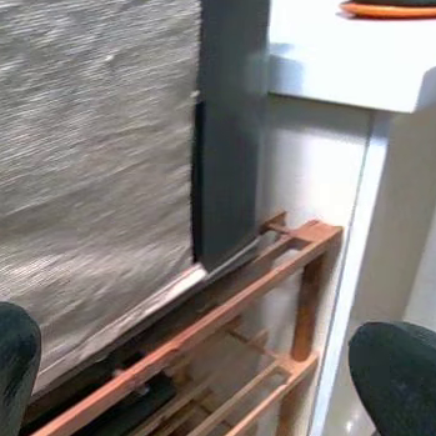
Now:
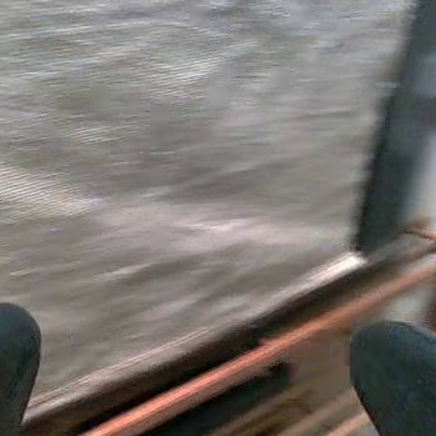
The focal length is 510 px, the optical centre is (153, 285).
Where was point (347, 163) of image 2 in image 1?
[166, 178]
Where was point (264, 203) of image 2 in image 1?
[74, 234]
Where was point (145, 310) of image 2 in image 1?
out of view
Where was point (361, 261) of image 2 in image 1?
[208, 272]
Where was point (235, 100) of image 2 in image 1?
[5, 132]
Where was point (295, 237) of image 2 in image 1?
[123, 263]
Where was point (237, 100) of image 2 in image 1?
[9, 131]
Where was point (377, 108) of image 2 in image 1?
[189, 117]
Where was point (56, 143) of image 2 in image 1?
out of view
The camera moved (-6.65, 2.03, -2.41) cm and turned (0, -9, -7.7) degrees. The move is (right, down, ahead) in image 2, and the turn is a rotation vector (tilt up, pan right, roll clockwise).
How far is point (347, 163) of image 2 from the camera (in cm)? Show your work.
Match in image 1: (166, 178)
Lens distortion: small
Without the rotation = (166, 178) rotated by (0, 9, 7.7) degrees = (262, 184)
Shift in x = 262 - 347 = -85 px
Pixels from centre = 262 - 153 = 109 px
Depth = (focal length * move right - pixels from centre * move ahead) / shift = (510 * (-6.65) - 109 * (-2.41)) / (-85) = (-3391.5 - (-262.69)) / (-85) = -3128.81 / (-85) = 36.8 cm
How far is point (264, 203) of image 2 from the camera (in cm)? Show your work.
Match in image 1: (74, 234)
Lens distortion: small
Without the rotation = (74, 234) rotated by (0, 9, 7.7) degrees = (162, 230)
Shift in x = 162 - 264 = -102 px
Pixels from centre = 162 - 153 = 9 px
Depth = (focal length * move right - pixels from centre * move ahead) / shift = (510 * (-6.65) - 9 * (-2.41)) / (-102) = (-3391.5 - (-21.69)) / (-102) = -3369.81 / (-102) = 33.0 cm
